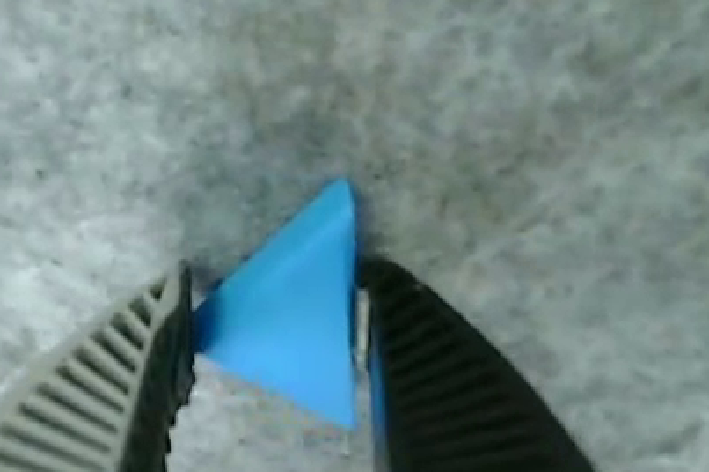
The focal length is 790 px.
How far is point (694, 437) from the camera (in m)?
0.123
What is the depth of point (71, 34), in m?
0.090
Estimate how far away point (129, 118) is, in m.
0.097
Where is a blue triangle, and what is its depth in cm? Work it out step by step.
Location: (287, 310)
Edges: (205, 301), (354, 303)
Size in pixels = √((354 - 205)² + (303 - 301)²) = 149 px
True size ≈ 2.2 cm
Depth = focal length × true size / size in pixels = 790 × 2.2 / 149 = 11.7 cm
